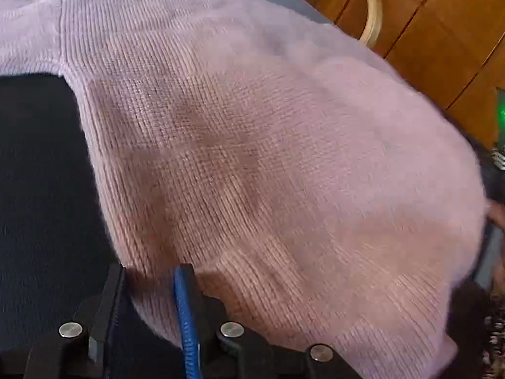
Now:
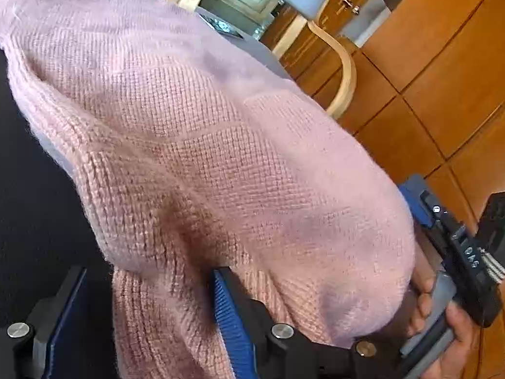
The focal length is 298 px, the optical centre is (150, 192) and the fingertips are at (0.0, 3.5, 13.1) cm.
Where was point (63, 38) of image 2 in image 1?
[120, 46]
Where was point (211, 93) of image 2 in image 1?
[293, 81]
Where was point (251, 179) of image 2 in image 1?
[349, 160]
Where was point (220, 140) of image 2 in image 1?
[314, 127]
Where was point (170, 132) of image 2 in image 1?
[261, 127]
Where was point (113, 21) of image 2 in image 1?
[157, 12]
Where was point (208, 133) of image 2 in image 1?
[301, 122]
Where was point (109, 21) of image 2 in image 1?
[154, 14]
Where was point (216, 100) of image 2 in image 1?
[300, 88]
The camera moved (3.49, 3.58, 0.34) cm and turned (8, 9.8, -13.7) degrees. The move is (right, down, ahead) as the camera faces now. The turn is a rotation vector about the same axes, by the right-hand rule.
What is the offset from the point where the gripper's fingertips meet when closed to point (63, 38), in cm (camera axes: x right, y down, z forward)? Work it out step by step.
In image 1: (120, 46)
Lens distortion: too large to triangulate
Depth by eye ≈ 19.8 cm
Right of the camera ≈ -6.6 cm
Down from the camera ≈ -11.7 cm
From the fingertips = (right, down, depth) - fingertips = (-6.6, -11.7, 19.8) - (0.0, 3.5, 13.1) = (-6.6, -15.2, 6.7) cm
Between the fingers? no
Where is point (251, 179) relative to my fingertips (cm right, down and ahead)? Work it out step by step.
In image 1: (349, 160)
Lens distortion: significant, but it mostly cancels in the depth
With the camera's turn undone = (349, 160) rotated by (-8, -9.8, 13.7) degrees = (280, 241)
Shift in y = 241 - 179 = 62 px
Pixels from centre = 241 - 192 = 49 px
Depth = (focal length × move down - pixels from centre × move ahead) / shift = (298 × 3.58 - 49 × 0.34) / 62 = (1066.84 - 16.66) / 62 = 1050.18 / 62 = 16.9 cm
Right of the camera ≈ 6.0 cm
Down from the camera ≈ -0.8 cm
From the fingertips = (right, down, depth) - fingertips = (6.0, -0.8, 16.9) - (0.0, 3.5, 13.1) = (6.0, -4.3, 3.8) cm
Between the fingers? no
